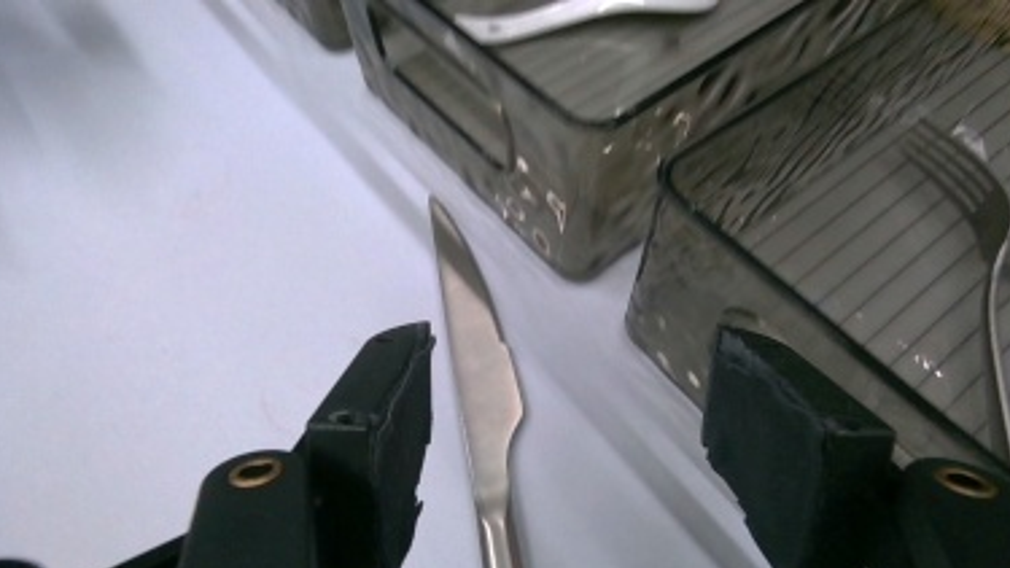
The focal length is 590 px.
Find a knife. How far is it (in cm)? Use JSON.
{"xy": [480, 405], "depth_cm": 19.2}
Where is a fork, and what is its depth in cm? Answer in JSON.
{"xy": [992, 257], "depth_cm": 21.3}
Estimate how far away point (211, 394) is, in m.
0.20
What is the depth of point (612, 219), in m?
0.19
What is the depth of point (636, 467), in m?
0.18
